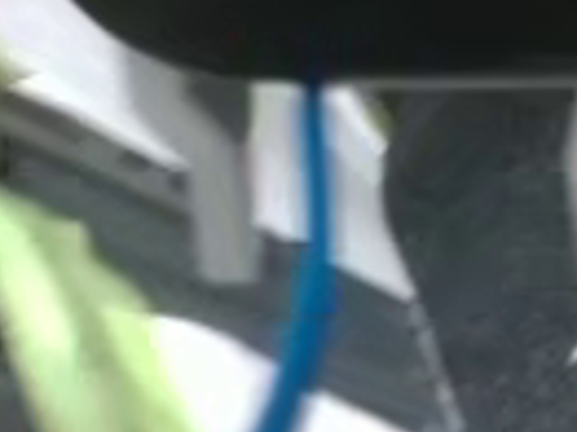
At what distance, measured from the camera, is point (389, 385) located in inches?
19.48

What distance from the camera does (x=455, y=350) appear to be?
0.568 m

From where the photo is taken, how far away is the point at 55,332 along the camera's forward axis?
11.25 inches

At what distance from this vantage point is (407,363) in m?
0.530

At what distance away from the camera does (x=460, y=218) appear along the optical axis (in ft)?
2.066

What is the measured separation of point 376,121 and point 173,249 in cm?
36.4

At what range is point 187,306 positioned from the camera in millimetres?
384

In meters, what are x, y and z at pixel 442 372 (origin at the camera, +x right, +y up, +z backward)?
(0.064, -0.065, -0.556)

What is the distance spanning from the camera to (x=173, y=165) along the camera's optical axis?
0.435 meters

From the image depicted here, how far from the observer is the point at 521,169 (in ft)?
2.061

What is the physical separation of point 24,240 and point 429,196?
1.226 ft

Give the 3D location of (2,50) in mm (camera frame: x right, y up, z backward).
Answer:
(-79, 46, -372)

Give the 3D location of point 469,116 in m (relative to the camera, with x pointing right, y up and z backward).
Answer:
(0.092, 0.051, -0.678)

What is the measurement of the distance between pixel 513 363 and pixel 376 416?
0.377 feet

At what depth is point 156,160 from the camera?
42.5cm
